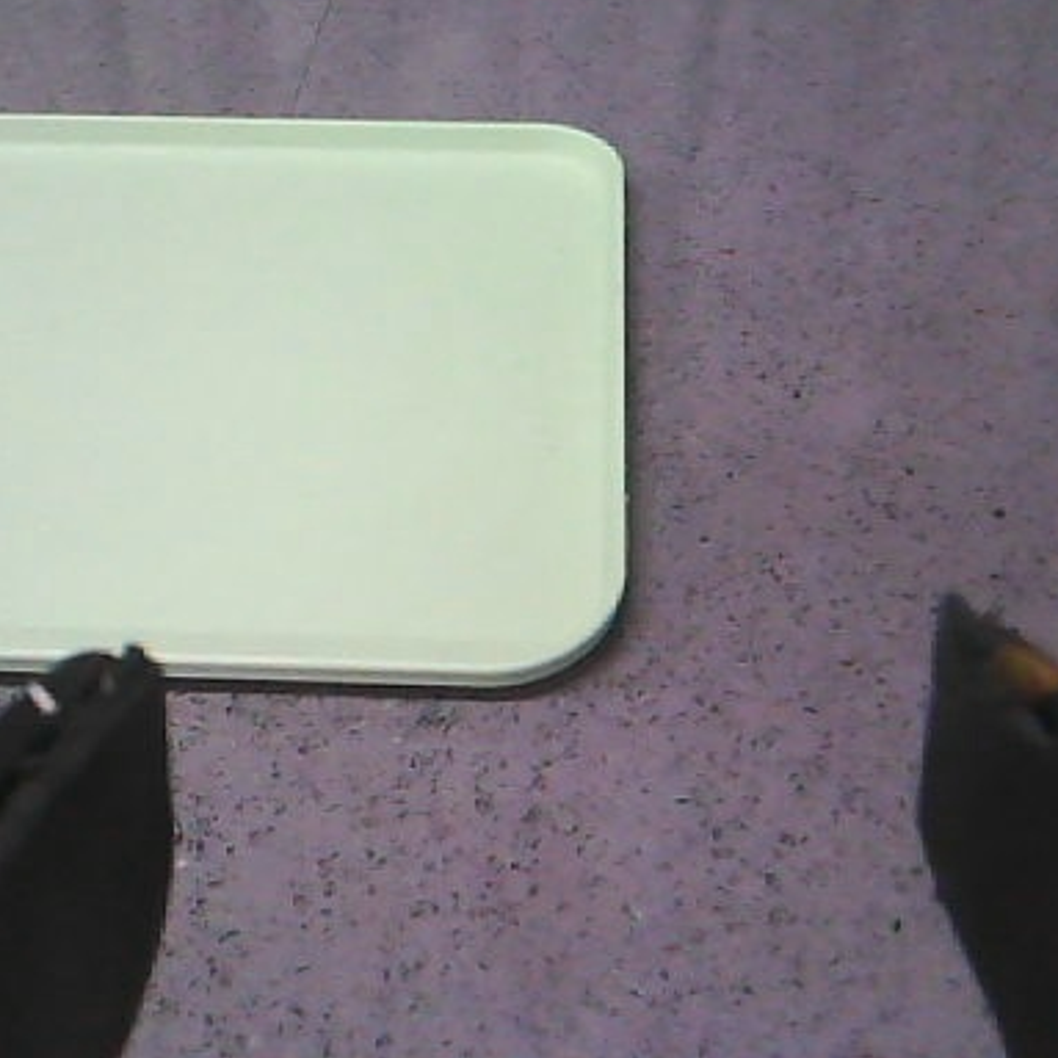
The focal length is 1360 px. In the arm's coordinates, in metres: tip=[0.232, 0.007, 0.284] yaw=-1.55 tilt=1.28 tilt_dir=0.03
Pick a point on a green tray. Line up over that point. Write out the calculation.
Green tray: pixel (252, 399)
Spot straight below the gripper: below the image
Offset right in the image ≈ -0.093 m
Offset up in the image ≈ 0.252 m
Image right, in the arm's axes = (cos(yaw), sin(yaw)) = (cos(-1.55), sin(-1.55)) = (0.021, -1.000)
Image up, in the arm's axes = (-sin(yaw), cos(yaw)) = (1.000, 0.021)
Move = offset right · image right + offset up · image up = -0.093 · (0.021, -1.000) + 0.252 · (1.000, 0.021) = (0.250, 0.098) m
Target = tip + move = (0.232, 0.007) + (0.250, 0.098) = (0.482, 0.105) m
Length of the move = √(0.250² + 0.098²) = 0.269 m
Already lined up (within 0.02 m)? 0.269 ≥ 0.02, so no
